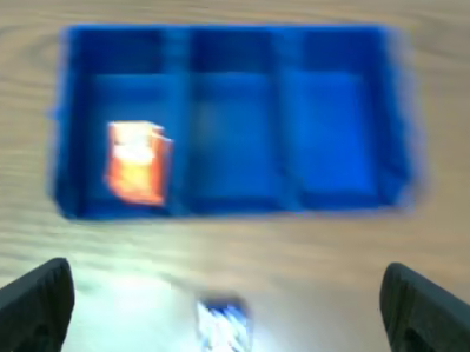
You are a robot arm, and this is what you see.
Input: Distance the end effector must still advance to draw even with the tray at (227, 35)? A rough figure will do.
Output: 0.30 m
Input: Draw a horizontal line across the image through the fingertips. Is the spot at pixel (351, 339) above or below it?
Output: below
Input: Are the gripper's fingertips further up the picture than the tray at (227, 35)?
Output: no
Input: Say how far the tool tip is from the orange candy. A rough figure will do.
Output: 0.26 m
